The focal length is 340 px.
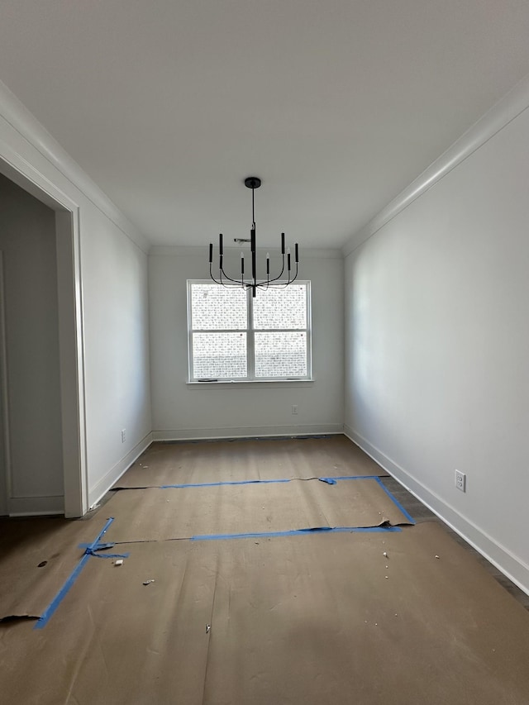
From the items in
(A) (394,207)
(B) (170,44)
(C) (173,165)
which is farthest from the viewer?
(A) (394,207)

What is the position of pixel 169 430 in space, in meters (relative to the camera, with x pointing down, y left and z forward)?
(1.04, 1.28, 4.52)

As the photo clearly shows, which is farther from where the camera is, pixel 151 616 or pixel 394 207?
pixel 394 207

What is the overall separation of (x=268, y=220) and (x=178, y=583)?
318cm

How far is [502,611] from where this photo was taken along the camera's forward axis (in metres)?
1.61

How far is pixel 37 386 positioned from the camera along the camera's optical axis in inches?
100

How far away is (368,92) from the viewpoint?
173cm

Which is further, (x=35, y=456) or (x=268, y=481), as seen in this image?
(x=268, y=481)

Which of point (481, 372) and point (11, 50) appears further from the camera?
point (481, 372)

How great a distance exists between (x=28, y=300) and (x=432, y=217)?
3.11m

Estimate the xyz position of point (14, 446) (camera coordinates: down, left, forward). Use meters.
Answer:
(0.71, 1.89, 2.54)

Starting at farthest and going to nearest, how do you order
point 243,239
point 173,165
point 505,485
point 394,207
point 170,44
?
1. point 243,239
2. point 394,207
3. point 173,165
4. point 505,485
5. point 170,44

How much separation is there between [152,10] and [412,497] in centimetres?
337

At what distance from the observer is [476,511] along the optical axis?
6.94 feet

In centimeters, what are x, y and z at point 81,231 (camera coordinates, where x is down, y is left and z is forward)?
(-93, 141, 259)

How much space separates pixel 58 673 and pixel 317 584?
3.95 feet

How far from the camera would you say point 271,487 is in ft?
9.93

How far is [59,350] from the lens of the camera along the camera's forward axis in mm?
2482

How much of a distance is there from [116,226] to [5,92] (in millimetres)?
1642

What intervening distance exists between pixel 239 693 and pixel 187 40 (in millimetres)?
2602

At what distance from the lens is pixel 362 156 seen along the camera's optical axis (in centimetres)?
234

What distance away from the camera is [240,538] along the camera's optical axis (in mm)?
2246

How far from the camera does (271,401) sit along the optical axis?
15.2ft
